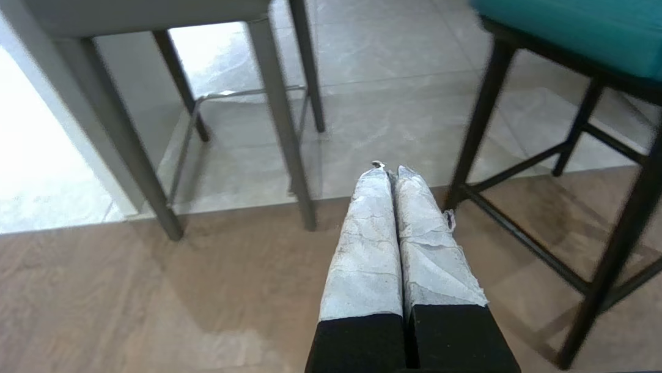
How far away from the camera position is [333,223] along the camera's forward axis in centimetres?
101.9

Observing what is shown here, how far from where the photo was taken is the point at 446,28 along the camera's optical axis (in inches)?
69.55

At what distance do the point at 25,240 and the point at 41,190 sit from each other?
0.691ft

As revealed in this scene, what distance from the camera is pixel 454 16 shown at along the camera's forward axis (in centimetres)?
184.0

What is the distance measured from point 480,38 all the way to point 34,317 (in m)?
1.77

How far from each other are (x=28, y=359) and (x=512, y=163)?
1.26 metres

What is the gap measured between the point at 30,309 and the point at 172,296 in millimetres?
337

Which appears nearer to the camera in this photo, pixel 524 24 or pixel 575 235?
pixel 524 24

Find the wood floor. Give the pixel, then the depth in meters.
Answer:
[115,318], 0.890 meters

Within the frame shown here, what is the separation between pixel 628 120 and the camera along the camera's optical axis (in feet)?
3.82

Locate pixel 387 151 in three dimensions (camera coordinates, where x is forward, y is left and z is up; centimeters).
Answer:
(119.8, -17.2, 10.6)

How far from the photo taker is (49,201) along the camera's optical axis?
3.939ft

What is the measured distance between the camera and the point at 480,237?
3.045 feet

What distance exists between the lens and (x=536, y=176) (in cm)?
105.0

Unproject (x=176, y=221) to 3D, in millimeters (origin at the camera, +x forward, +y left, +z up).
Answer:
(1002, 383, -87)

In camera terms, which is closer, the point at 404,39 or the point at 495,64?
the point at 495,64

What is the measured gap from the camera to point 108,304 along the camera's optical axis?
91.9 centimetres

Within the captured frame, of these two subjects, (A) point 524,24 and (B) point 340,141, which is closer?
(A) point 524,24
